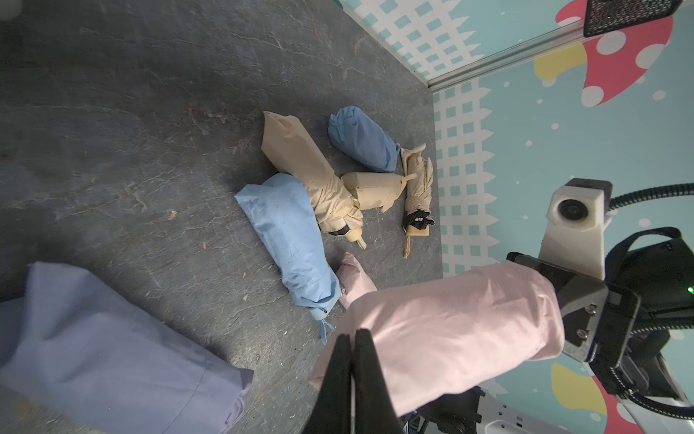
Measured from the camera, pixel (369,131) is 15 inches away.
Between pixel (266,277) and pixel (200,248), the lens is nearest to pixel (200,248).
The range from the camera to pixel (485,69) is 28 inches.
From the viewpoint of this photo, pixel (168,19) is 9 inches away.
Between pixel (297,39) and pixel (488,55), the one closer to the camera is pixel (297,39).
